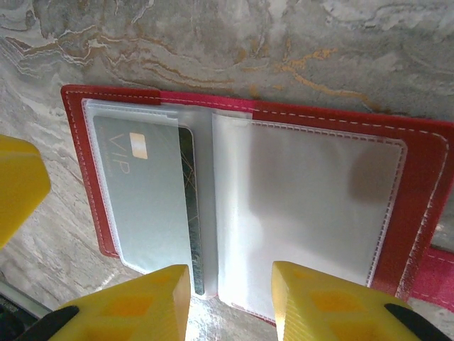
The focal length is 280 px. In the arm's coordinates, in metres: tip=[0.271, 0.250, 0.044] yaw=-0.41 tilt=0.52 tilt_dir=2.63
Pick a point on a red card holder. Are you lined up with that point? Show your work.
Red card holder: at (421, 192)
Going straight down, the gripper lands at: (260, 237)
Error right in the image ≈ 0.048 m
Error up in the image ≈ 0.032 m
Image right, in the arm's axes = (cos(yaw), sin(yaw)) = (cos(-0.41), sin(-0.41)) = (0.917, -0.399)
Image up, in the arm's axes = (-sin(yaw), cos(yaw)) = (0.399, 0.917)
Move = error right · image right + error up · image up = 0.048 · (0.917, -0.399) + 0.032 · (0.399, 0.917) = (0.057, 0.010) m
Goal = tip + move = (0.271, 0.250) + (0.057, 0.010) = (0.328, 0.260) m
Length of the move = √(0.057² + 0.010²) = 0.058 m
Lined up (within 0.02 m)? 0.058 ≥ 0.02, so no
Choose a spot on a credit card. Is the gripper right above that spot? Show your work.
Credit card: at (147, 156)
Going straight down, the gripper lands at: (260, 237)
Error right in the image ≈ -0.050 m
Error up in the image ≈ 0.030 m
Image right, in the arm's axes = (cos(yaw), sin(yaw)) = (cos(-0.41), sin(-0.41)) = (0.917, -0.399)
Image up, in the arm's axes = (-sin(yaw), cos(yaw)) = (0.399, 0.917)
Move = error right · image right + error up · image up = -0.050 · (0.917, -0.399) + 0.030 · (0.399, 0.917) = (-0.034, 0.047) m
Goal = tip + move = (0.271, 0.250) + (-0.034, 0.047) = (0.237, 0.297) m
Length of the move = √((-0.034)² + 0.047²) = 0.058 m
Lined up (within 0.02 m)? 0.058 ≥ 0.02, so no
